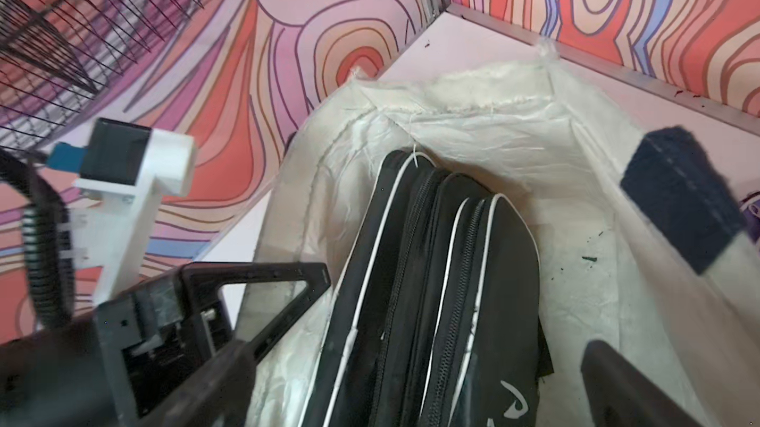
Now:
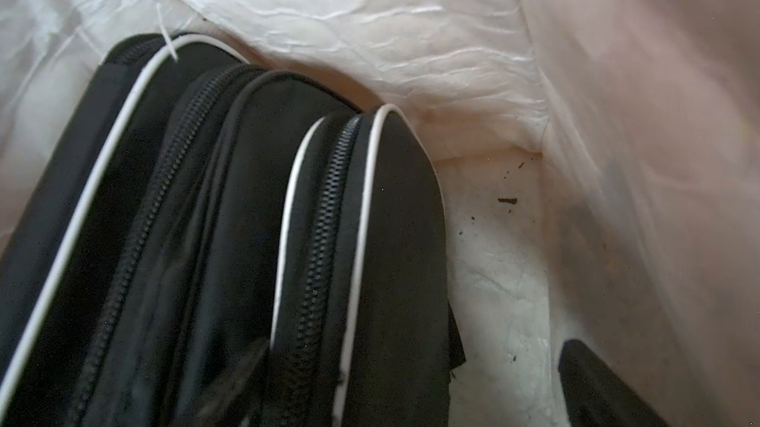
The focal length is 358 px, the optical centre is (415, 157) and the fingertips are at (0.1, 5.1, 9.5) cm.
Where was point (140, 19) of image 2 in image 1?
[390, 143]
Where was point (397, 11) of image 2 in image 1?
[520, 148]
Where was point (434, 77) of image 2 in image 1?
[538, 175]
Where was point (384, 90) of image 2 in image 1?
[507, 179]
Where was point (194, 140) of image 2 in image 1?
[423, 207]
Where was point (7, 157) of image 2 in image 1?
[336, 205]
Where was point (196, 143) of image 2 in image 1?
[424, 208]
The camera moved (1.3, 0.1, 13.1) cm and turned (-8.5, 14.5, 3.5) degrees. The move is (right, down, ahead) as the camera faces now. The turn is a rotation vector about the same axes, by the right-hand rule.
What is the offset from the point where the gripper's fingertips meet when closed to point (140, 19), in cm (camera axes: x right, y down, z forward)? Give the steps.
Same point in image 1: (390, 143)
Lens distortion: small
With the camera's turn undone = (390, 143) rotated by (8.5, -14.5, -3.5) degrees = (291, 91)
Parallax in x = 291 - 140 = 151 px
Pixels from centre = 291 - 415 = -124 px
Depth = (focal length * move right - pixels from centre * move ahead) / parallax = (358 * 1.3 - (-124) * 13.1) / 151 = (465.4 - (-1624.4)) / 151 = 2089.8 / 151 = 13.8 cm
Right of the camera ≈ -10.6 cm
Down from the camera ≈ -5.0 cm
Offset = (right, down, depth) - fingertips = (-10.6, -5.0, 13.8) - (0.1, 5.1, 9.5) = (-10.7, -10.1, 4.3) cm
Would closing now pinch that exact spot? no
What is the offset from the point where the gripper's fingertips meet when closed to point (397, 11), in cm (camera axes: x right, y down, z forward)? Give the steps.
Same point in image 1: (520, 148)
Lens distortion: small, but non-square pixels can throw off triangulation
Depth by eye ≈ 11.8 cm
Right of the camera ≈ -0.6 cm
Down from the camera ≈ -4.5 cm
Offset = (right, down, depth) - fingertips = (-0.6, -4.5, 11.8) - (0.1, 5.1, 9.5) = (-0.7, -9.6, 2.3) cm
Would closing now pinch that exact spot? no
